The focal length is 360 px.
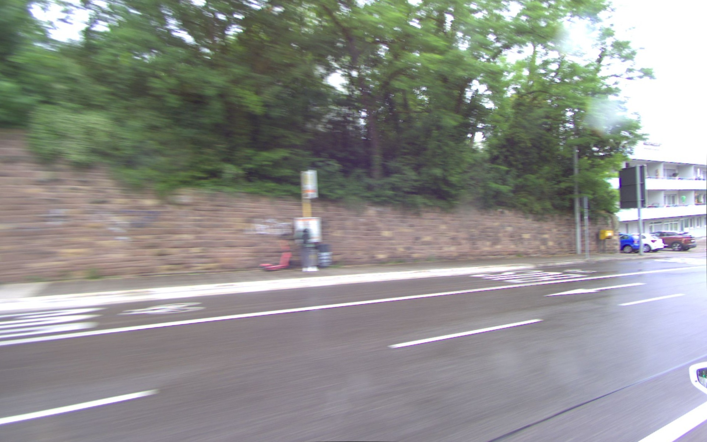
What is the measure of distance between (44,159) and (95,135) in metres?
1.41

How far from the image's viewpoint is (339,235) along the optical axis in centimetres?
1433

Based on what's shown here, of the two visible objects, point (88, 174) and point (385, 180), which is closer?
point (88, 174)

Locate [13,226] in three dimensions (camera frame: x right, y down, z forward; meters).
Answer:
(-8.94, 0.08, 9.45)

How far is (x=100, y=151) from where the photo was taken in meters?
10.6

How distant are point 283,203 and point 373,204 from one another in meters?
3.86

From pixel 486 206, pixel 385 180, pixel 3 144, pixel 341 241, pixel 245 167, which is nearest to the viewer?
pixel 3 144

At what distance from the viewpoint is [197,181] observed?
38.6 ft

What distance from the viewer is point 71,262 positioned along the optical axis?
10034mm

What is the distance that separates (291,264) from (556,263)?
12231 mm

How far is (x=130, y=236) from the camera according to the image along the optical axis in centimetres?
1079

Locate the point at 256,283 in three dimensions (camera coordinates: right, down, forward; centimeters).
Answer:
(-278, 160, 1012)

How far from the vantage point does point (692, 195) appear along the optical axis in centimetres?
4459

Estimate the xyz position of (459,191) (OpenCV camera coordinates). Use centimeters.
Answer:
(493, -147, 1735)

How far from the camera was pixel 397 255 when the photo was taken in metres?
15.7

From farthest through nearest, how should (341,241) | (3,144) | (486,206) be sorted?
(486,206), (341,241), (3,144)

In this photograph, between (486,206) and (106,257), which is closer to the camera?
(106,257)

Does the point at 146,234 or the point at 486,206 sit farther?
the point at 486,206

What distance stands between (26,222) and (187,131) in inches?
190

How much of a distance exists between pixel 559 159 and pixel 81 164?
2405cm

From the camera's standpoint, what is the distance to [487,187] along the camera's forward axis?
20.3 m

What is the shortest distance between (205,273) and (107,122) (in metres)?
5.15

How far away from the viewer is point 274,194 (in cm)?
1295
